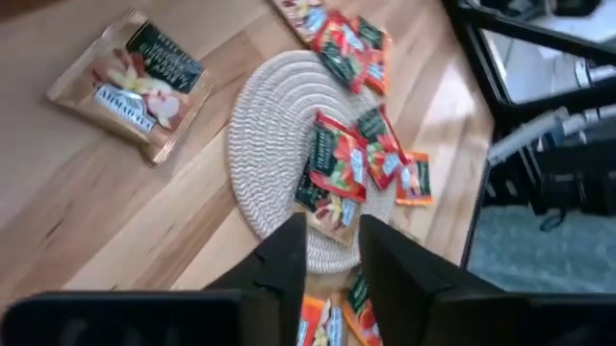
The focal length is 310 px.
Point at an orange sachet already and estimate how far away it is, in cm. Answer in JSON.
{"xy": [313, 306], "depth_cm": 24.6}
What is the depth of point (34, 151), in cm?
15.0
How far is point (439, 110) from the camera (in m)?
0.456
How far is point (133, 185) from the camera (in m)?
0.177
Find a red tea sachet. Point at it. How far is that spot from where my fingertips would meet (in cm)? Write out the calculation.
Where the fingertips would meet: at (339, 230), depth ≈ 11.0 cm
Red tea sachet: at (341, 48), depth ≈ 30.3 cm
Ahead = object depth − fingertip depth = 30.3 − 11.0 = 19.3 cm
Right of the fingertips ≈ 2.0 cm
Down from the fingertips ≈ -14.3 cm
Distance = √(ahead² + right² + down²) = √(19.3² + 2.0² + (-14.3)²) = 24.1 cm
